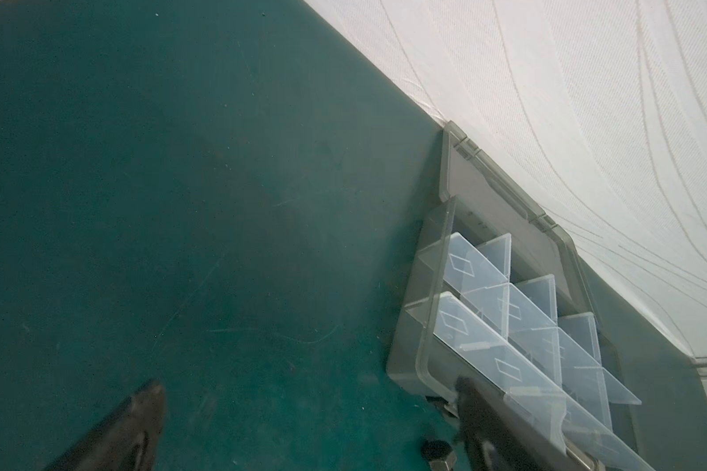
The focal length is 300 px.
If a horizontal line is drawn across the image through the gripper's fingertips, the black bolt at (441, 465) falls below it.
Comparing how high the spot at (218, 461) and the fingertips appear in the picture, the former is lower.
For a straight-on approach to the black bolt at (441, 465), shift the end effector 101 mm right and 163 mm down.
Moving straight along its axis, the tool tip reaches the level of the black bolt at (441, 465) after 65 mm.
